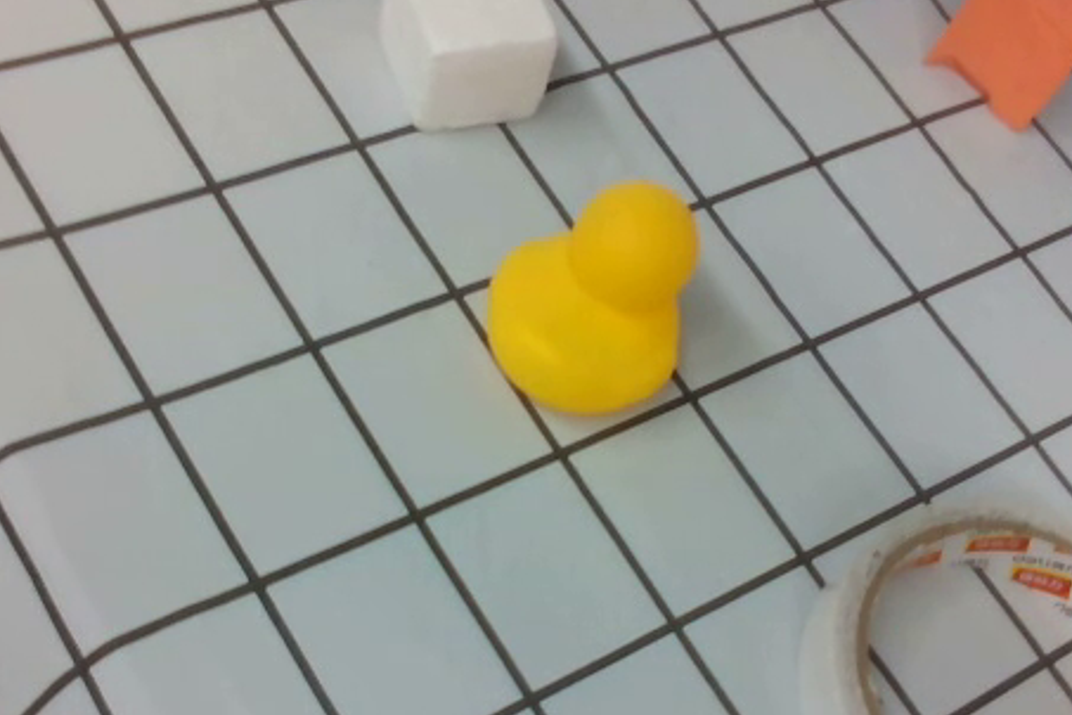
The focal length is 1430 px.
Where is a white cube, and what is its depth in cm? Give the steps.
Position in the image: (467, 41)
Edge pixels: (383, 48), (554, 23)
Apparent span = sqrt((554 - 383)^2 + (48 - 23)^2) = 173 px
Actual span ≈ 4.5 cm
Distance = focal length * actual span / apparent span = 1430 * 4.5 / 173 = 37.2 cm
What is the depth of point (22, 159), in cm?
34.0
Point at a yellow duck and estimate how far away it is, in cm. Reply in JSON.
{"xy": [597, 308], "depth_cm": 32.6}
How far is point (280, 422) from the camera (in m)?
0.322
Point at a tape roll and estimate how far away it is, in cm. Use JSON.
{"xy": [980, 548], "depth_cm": 33.7}
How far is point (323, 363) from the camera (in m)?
0.332
